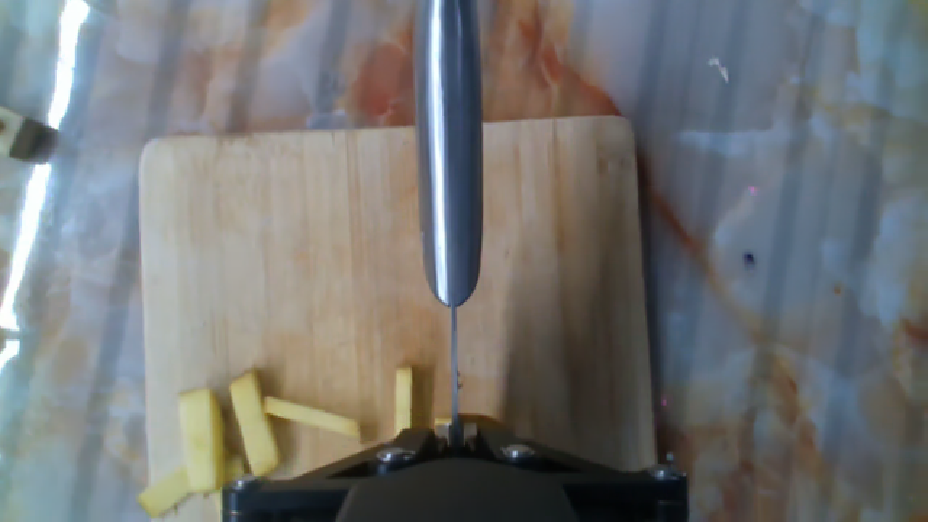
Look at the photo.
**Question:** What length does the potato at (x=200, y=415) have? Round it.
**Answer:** 2 inches

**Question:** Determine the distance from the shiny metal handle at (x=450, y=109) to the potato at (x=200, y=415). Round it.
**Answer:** 9 inches

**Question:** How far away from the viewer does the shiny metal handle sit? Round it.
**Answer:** 6 inches

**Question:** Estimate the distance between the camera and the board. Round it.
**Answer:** 12 inches

